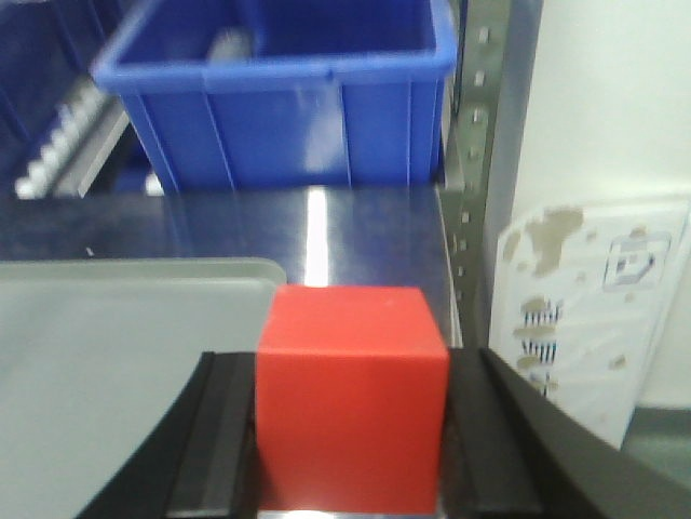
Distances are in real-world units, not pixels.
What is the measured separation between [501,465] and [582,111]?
2.398 feet

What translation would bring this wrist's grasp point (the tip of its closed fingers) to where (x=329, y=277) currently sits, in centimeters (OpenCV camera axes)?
(-1.4, 0.1, 34.2)

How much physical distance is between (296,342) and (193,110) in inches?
19.19

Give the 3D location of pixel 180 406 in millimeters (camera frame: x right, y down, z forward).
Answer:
(-27, 27, 87)

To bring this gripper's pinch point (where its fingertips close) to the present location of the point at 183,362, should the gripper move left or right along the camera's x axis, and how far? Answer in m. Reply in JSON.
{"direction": "left", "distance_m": 0.119}

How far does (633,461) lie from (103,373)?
0.384 m

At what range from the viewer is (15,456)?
33.7cm

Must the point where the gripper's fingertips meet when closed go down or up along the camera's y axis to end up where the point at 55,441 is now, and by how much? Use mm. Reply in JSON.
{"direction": "down", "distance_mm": 98}

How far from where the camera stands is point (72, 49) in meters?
0.836

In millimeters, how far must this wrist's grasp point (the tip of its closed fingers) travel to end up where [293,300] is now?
25

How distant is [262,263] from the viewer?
1.488 feet

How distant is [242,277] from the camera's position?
45.7 centimetres

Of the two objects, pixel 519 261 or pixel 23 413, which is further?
pixel 519 261

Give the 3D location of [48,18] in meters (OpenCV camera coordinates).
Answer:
(-0.426, -0.318, 0.769)

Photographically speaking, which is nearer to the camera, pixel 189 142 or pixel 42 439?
pixel 42 439

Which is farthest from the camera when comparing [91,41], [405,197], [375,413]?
[91,41]

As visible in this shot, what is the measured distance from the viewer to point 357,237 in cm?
50.4

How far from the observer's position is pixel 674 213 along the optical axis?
0.790 meters

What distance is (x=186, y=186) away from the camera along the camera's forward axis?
0.603 meters

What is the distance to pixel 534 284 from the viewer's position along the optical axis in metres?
0.841

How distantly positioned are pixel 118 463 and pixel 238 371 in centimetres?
28.5

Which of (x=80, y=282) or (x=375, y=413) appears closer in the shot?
(x=375, y=413)

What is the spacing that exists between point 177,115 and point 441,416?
0.507m

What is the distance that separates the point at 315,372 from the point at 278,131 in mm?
482

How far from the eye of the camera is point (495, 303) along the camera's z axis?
2.796 ft

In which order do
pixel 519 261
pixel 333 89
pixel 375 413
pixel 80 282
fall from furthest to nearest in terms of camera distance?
1. pixel 519 261
2. pixel 333 89
3. pixel 80 282
4. pixel 375 413

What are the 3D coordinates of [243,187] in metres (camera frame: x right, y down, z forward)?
(-0.115, -0.060, 0.600)
